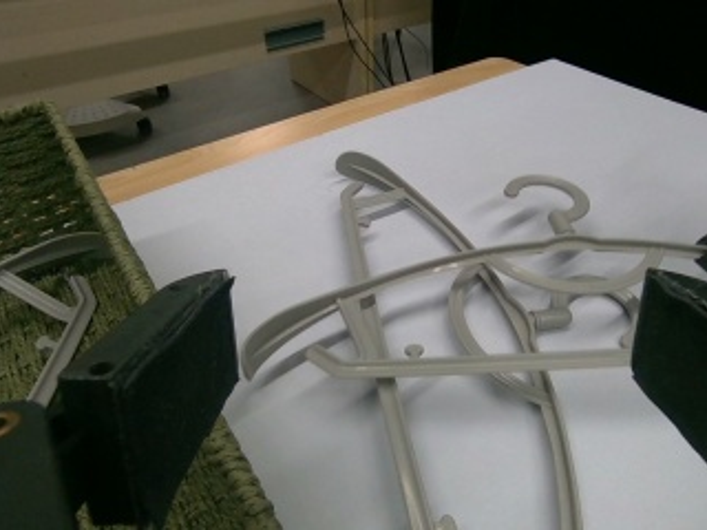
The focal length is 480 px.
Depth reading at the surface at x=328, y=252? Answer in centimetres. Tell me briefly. The depth of the surface at x=328, y=252 is 37.2 cm.
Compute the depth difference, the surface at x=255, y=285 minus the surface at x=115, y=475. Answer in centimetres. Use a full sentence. The camera's distance to the surface at x=255, y=285 is greater than its distance to the surface at x=115, y=475 by 28.2 cm.
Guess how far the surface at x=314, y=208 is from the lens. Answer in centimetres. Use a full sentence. The picture puts the surface at x=314, y=208 at a depth of 41.5 cm.
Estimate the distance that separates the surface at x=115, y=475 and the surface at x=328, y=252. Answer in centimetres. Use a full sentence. Measured point to point, the surface at x=115, y=475 and the surface at x=328, y=252 are 30.8 cm apart.
